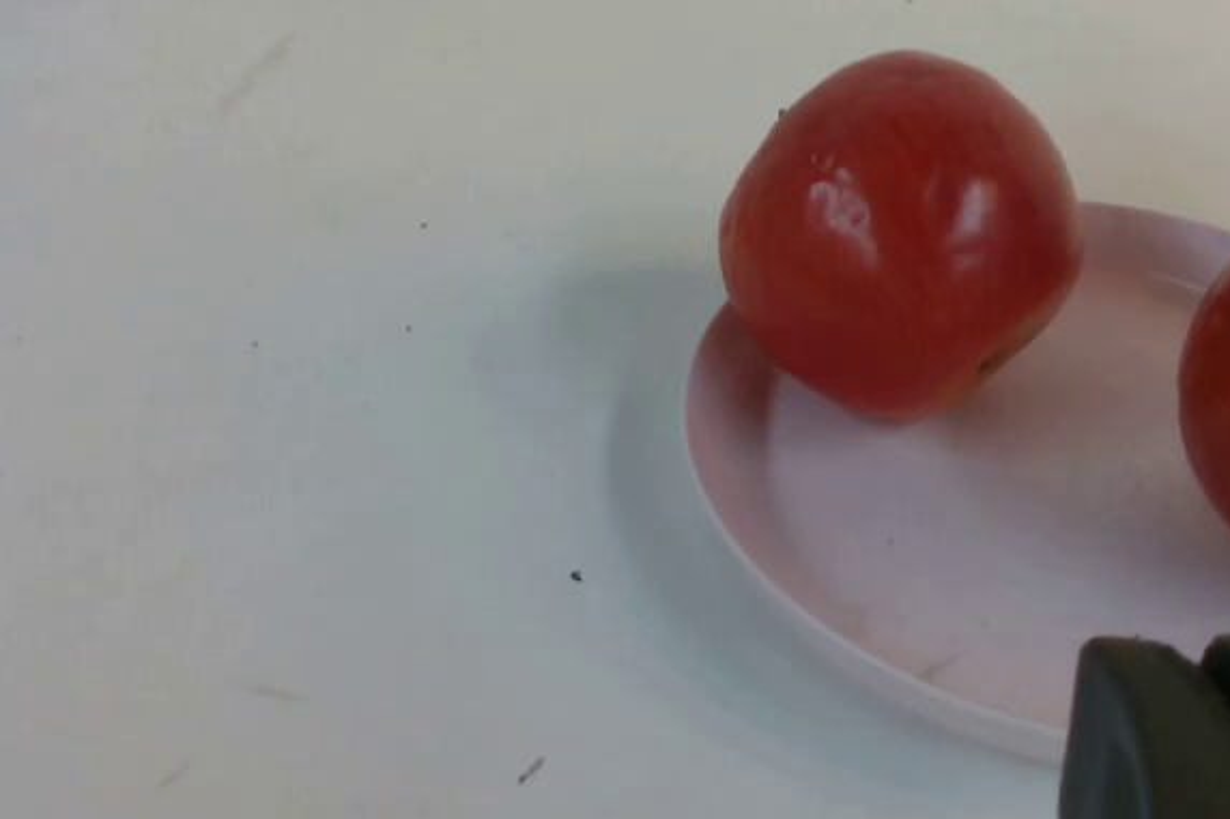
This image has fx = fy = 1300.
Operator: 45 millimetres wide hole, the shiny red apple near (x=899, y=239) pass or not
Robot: no
